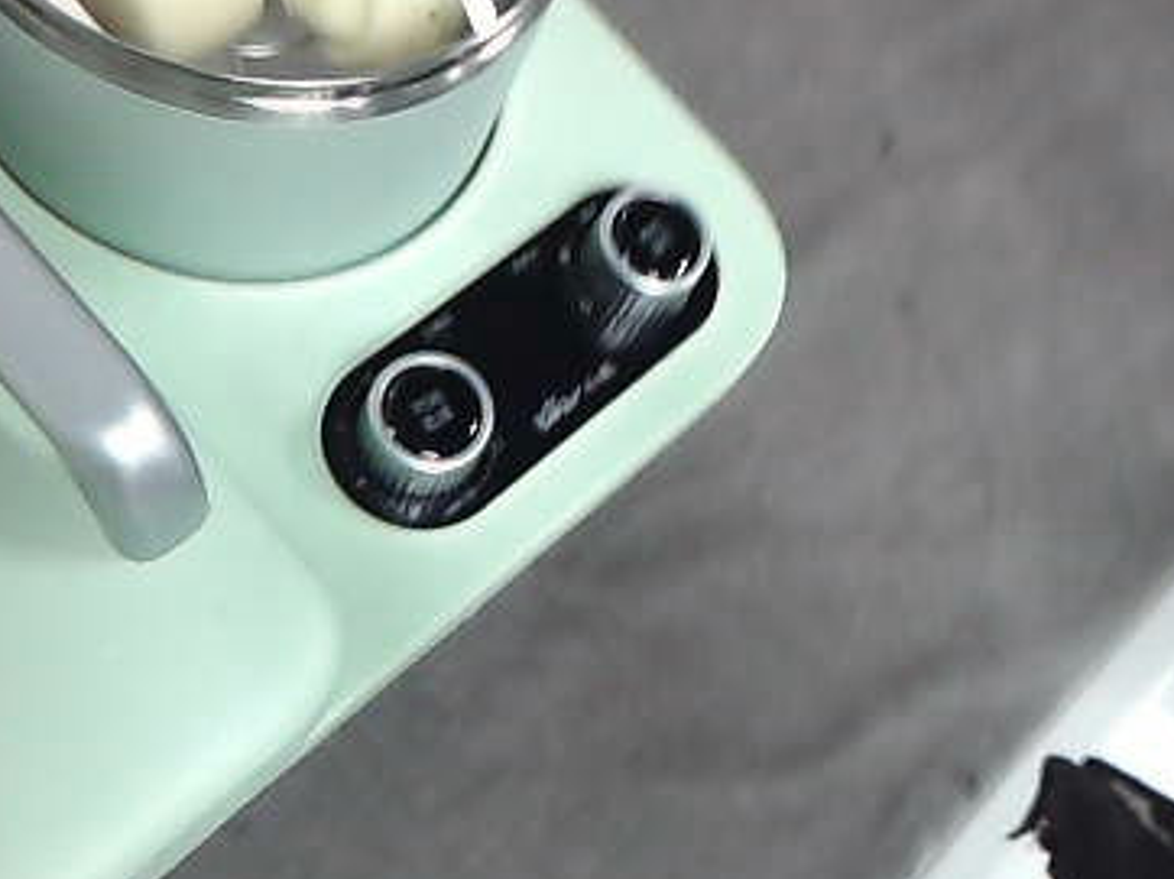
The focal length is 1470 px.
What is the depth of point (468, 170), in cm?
40.9
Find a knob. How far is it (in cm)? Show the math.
Pixel: (426, 426)
Edge pixels: (428, 351), (428, 497)
Span in pixels = 497 − 351 = 146 px
Physical span ≈ 3.8 cm
Depth = focal length × physical span / span in pixels = 1470 × 3.8 / 146 = 38.3 cm
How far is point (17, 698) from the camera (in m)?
0.315
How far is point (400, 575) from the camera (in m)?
0.375
